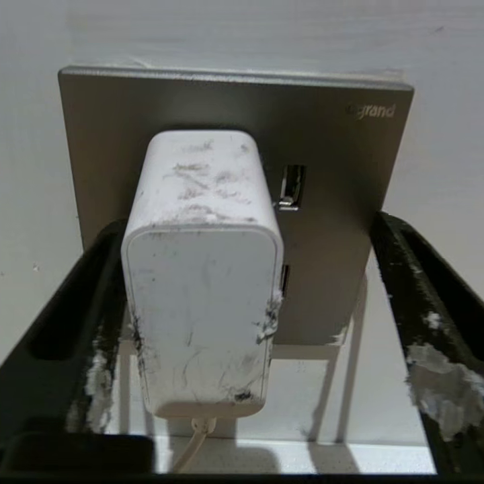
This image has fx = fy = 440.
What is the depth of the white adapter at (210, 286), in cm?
7.9
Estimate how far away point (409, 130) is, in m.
0.114
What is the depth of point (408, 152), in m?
0.117
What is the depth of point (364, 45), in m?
0.103
